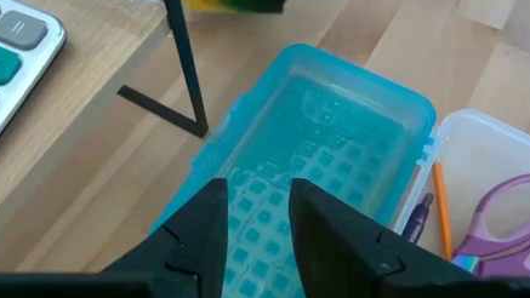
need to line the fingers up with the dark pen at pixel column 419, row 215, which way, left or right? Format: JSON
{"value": "right"}
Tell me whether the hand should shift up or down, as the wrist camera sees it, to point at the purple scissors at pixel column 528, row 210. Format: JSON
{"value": "down"}
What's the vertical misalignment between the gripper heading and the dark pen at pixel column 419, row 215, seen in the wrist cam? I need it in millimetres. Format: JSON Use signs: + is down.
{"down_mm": 99}
